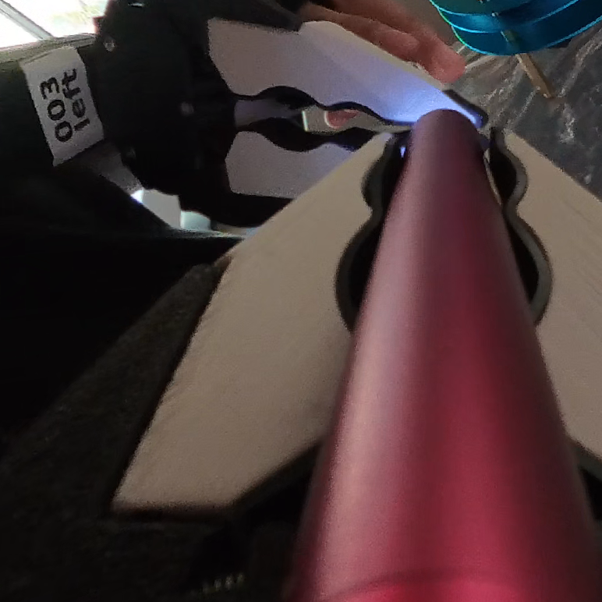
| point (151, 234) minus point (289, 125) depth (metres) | 0.10 |
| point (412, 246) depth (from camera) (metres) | 0.08 |
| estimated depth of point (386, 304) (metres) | 0.07 |
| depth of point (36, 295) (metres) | 0.28 |
